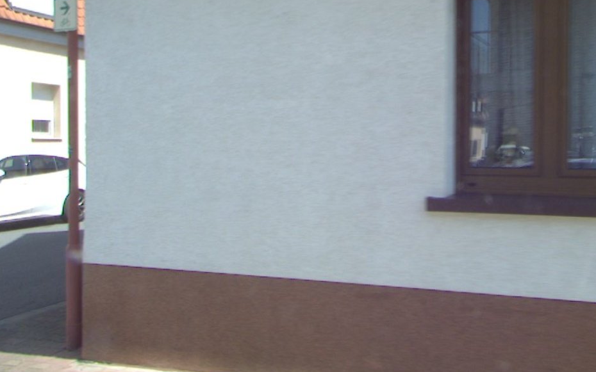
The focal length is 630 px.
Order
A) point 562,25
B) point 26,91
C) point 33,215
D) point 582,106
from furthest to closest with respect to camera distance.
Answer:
point 26,91 > point 33,215 > point 582,106 > point 562,25

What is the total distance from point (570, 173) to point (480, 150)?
719 mm

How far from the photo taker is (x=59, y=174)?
1354 centimetres

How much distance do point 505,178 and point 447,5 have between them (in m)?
1.05

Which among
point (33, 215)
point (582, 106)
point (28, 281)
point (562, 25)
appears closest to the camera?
point (562, 25)

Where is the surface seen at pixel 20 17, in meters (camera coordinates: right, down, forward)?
(-6.20, -3.74, 15.47)

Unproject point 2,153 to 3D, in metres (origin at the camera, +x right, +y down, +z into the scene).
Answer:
(-5.40, -0.61, 12.79)

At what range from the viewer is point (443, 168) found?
362 cm

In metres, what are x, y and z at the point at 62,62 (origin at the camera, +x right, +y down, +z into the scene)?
(-5.71, -2.99, 16.69)

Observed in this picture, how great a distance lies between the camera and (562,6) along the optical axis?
343cm

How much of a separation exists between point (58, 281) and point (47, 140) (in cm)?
948

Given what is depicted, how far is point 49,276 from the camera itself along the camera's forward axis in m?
8.06

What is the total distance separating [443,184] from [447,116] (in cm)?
38

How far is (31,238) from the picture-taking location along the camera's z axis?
11230 millimetres

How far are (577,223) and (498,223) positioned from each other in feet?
1.42

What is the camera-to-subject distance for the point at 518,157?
3754mm

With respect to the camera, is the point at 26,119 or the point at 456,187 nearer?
the point at 456,187

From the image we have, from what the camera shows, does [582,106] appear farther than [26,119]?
No

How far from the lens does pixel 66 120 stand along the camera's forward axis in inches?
666

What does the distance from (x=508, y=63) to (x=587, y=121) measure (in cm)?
63

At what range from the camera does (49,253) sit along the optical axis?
9.68m

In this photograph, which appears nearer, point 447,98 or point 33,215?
point 447,98

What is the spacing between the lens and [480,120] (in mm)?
4030
